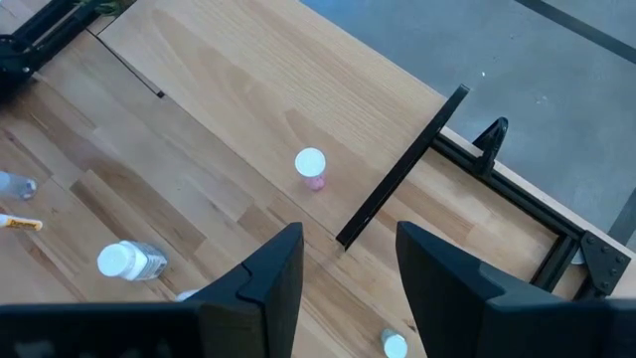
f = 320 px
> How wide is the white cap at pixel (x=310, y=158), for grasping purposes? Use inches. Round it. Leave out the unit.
1
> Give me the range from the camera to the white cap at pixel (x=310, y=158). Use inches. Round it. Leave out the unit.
11
